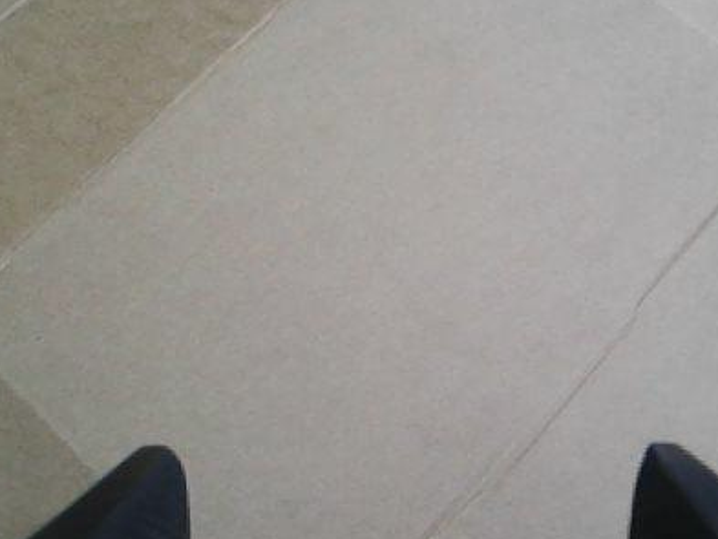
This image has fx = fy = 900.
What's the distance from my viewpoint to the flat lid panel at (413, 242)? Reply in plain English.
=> The camera is separated from the flat lid panel at (413, 242) by 334 millimetres.
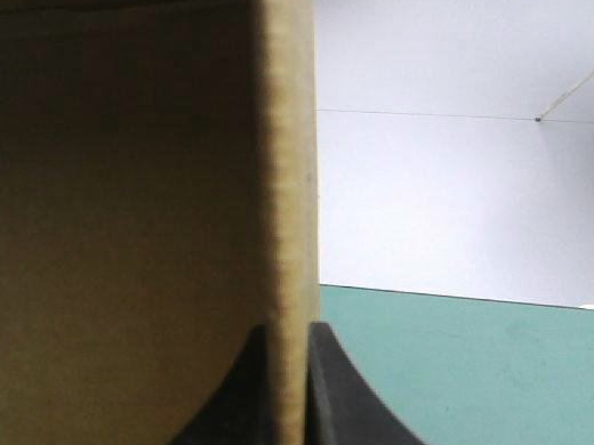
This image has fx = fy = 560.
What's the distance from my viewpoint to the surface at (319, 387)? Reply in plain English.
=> The camera is separated from the surface at (319, 387) by 92 millimetres.
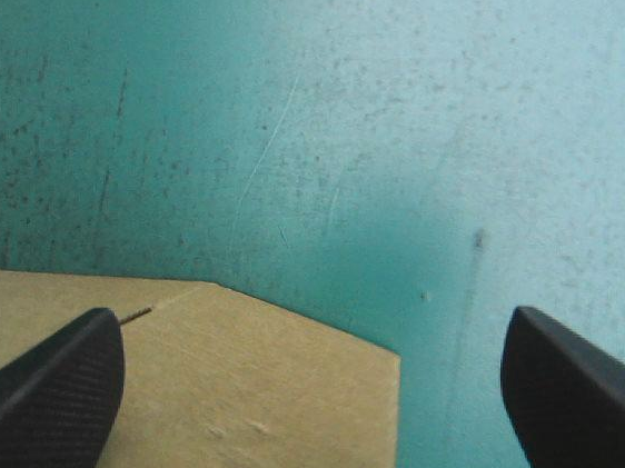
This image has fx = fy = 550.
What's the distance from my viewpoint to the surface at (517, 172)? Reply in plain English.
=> The camera is separated from the surface at (517, 172) by 262 millimetres.
